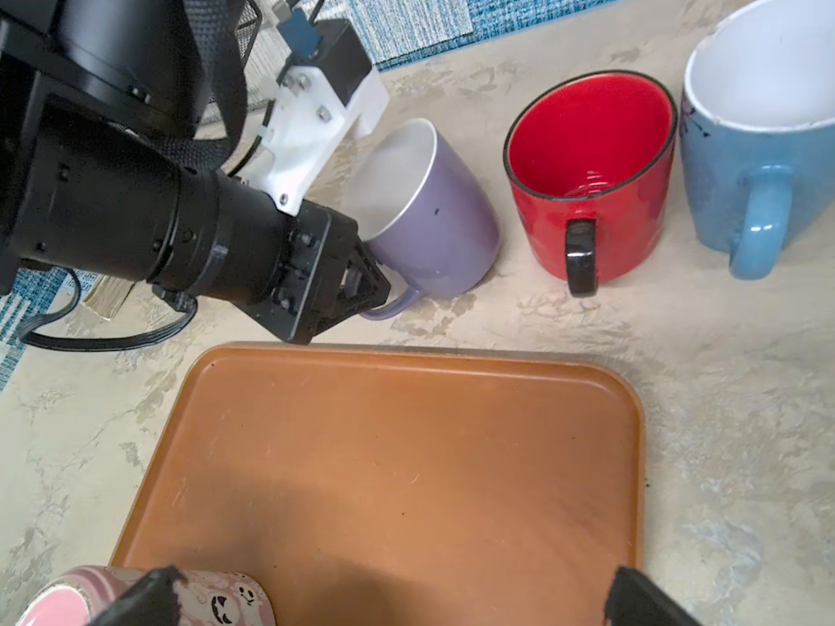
<question>If the gripper shifted slightly right, as seen from its camera, would its distance to the red mug @ (587, 150) become smaller or larger?</question>
<answer>Smaller</answer>
<question>With sorted(objs, key=lambda o: o.x), would the red mug @ (587, 150) appear before or after a detection at the image's centre column?</question>
<answer>After</answer>
